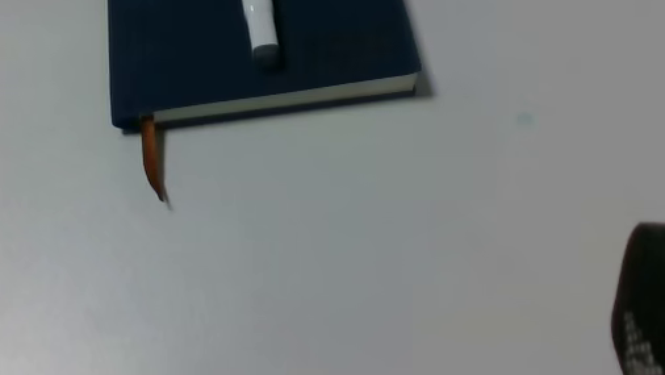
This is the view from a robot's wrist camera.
Operator: Is the navy notebook at 182,62 still farther away than 20cm along the line the tool tip is pointing?
Robot: yep
Operator: Can you confirm the jaws are lined up with the navy notebook at 182,62 to within 4cm?
Robot: nope
